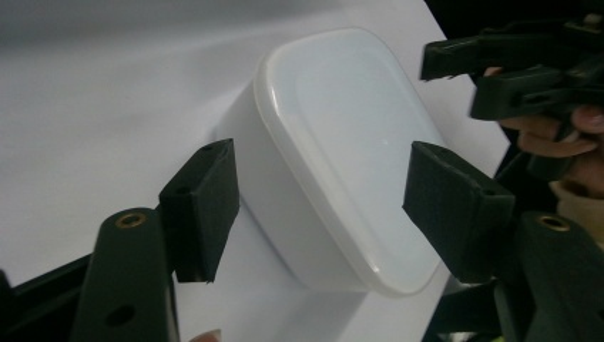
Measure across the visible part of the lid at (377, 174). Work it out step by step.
Real size ≈ 12.0 cm
Endpoints: (300, 40), (433, 271)
Size in the image = sqrt((433 - 300)^2 + (271 - 40)^2) = 267 px
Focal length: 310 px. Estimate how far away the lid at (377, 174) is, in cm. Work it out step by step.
Depth = focal length * real size / size in the image = 310 * 12.0 / 267 = 13.9 cm
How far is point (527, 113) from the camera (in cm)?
16.6
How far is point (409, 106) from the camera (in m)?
0.179
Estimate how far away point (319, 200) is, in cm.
12.1
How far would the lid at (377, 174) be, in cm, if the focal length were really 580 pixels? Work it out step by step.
Depth = focal length * real size / size in the image = 580 * 12.0 / 267 = 26.1 cm
